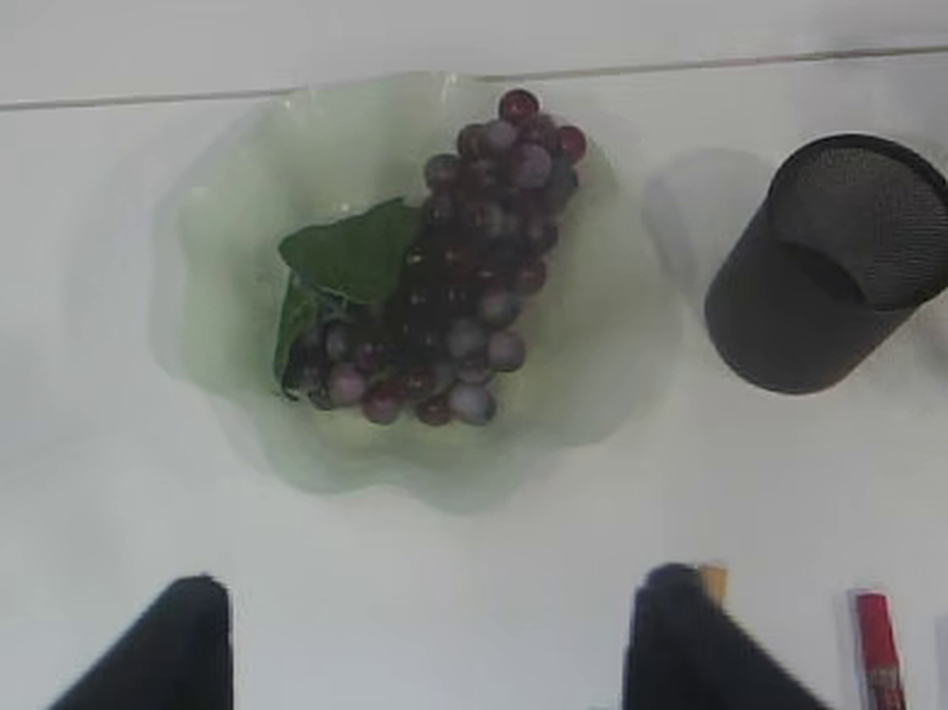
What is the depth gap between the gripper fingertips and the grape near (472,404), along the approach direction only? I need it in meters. 0.389 m.
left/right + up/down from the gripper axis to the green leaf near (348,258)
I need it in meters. 0.031 m left / 0.084 m down.
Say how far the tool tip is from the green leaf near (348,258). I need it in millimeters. 420 mm.
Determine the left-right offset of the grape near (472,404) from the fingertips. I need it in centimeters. 2.4 cm right.
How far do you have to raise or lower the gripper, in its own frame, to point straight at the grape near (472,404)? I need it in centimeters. 14.6 cm down.
